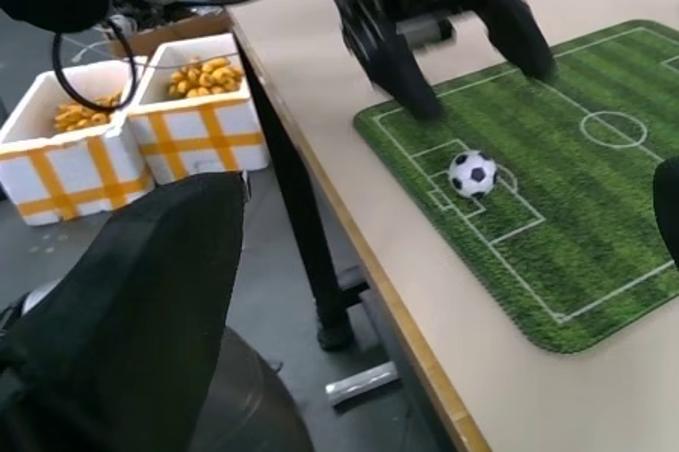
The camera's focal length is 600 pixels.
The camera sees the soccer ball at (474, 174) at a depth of 28.2cm.
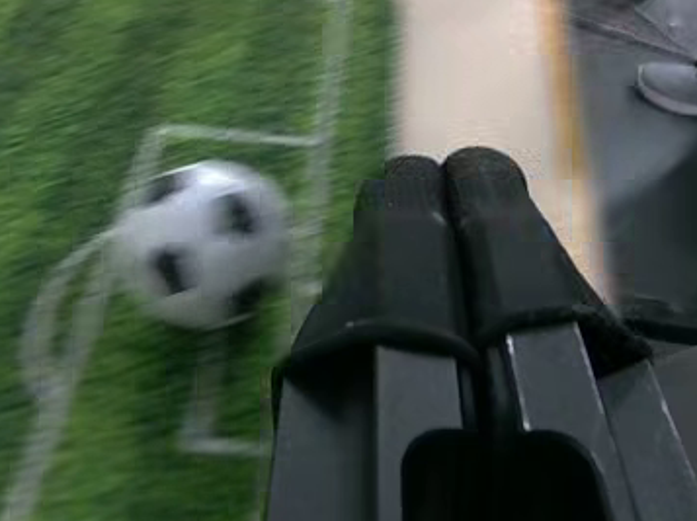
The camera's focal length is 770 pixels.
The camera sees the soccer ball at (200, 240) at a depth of 10.8cm.
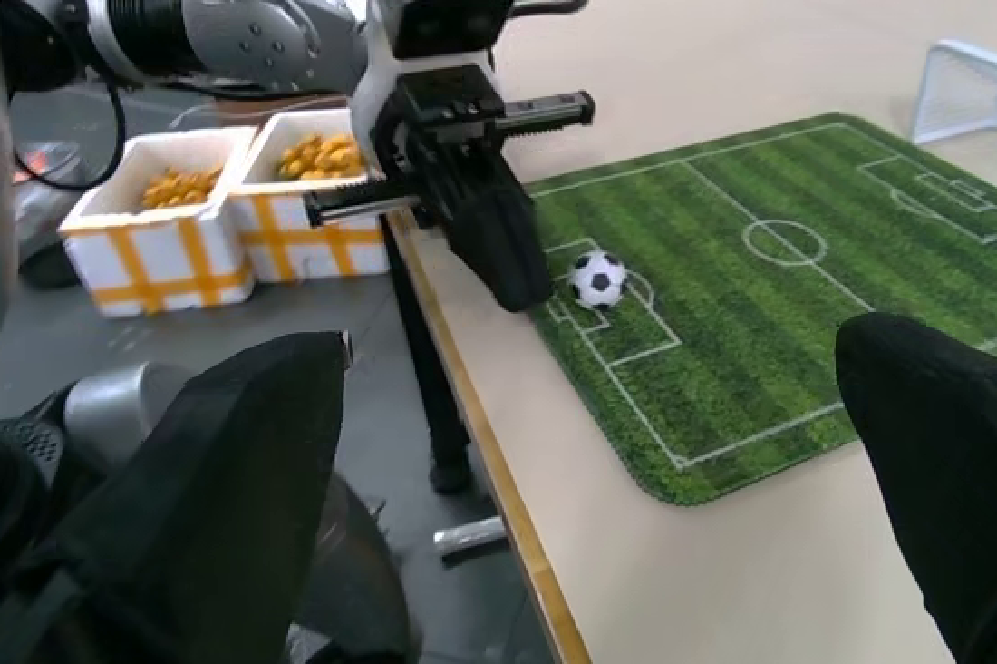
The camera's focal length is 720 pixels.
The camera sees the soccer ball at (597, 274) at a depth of 27.0cm.
